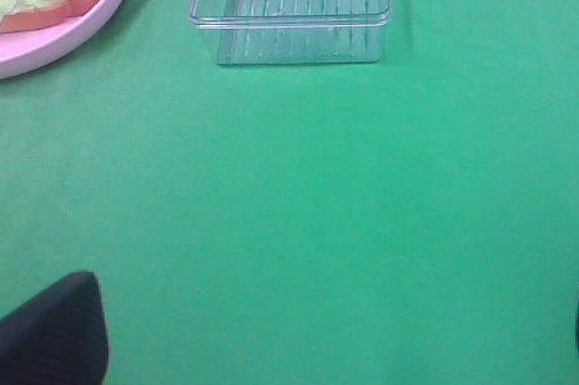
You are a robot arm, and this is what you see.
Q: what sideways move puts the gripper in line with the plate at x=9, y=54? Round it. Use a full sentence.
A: To be in line with the plate at x=9, y=54, the fingertips should slide 23 cm left.
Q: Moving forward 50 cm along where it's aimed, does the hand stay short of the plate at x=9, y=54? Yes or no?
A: No
